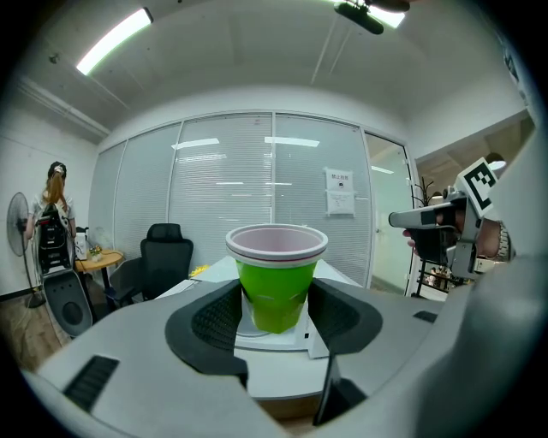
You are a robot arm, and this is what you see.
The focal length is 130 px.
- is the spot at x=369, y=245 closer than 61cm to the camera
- no
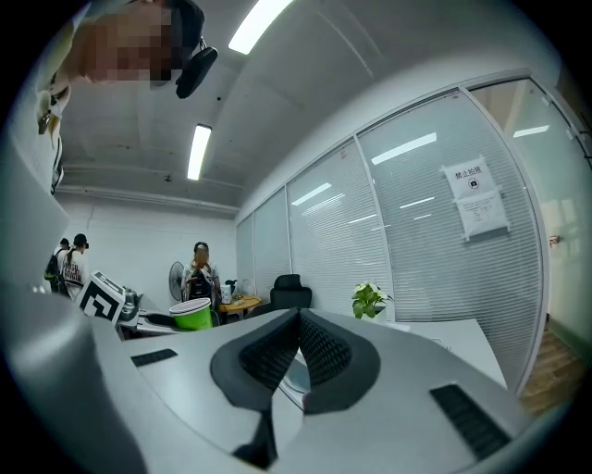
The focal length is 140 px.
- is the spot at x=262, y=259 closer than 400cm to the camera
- yes
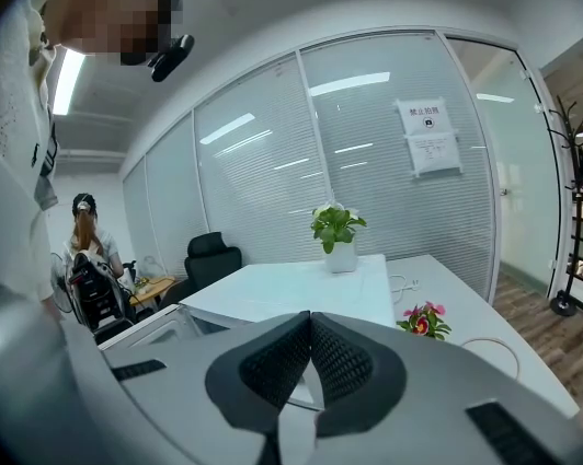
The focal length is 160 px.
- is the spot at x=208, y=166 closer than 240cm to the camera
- yes
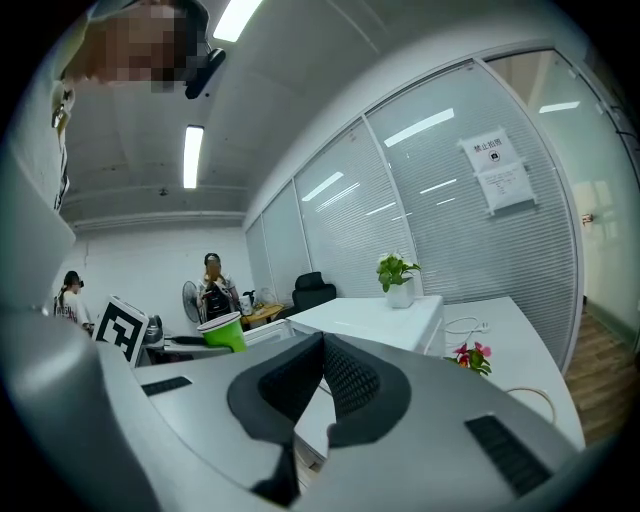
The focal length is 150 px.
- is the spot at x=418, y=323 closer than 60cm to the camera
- yes
